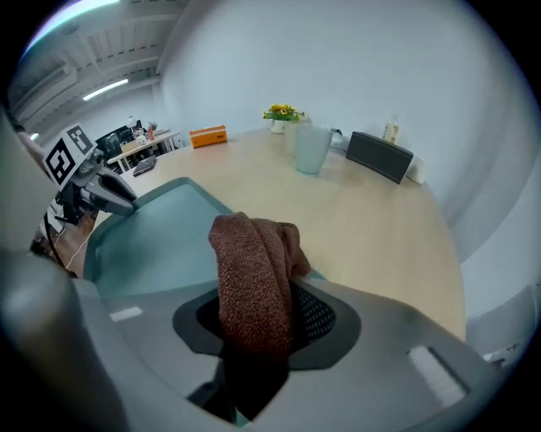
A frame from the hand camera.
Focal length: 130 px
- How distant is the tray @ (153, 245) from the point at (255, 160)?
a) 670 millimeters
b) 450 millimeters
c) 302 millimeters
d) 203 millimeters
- c
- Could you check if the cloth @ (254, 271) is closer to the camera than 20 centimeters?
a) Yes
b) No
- a
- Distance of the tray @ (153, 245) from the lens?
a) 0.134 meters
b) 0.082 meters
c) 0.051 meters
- a
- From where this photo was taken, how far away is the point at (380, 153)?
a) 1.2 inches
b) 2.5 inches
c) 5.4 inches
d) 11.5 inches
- d
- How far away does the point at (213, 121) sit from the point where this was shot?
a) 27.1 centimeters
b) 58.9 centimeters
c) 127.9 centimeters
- c
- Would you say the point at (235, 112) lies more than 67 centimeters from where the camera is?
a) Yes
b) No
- a
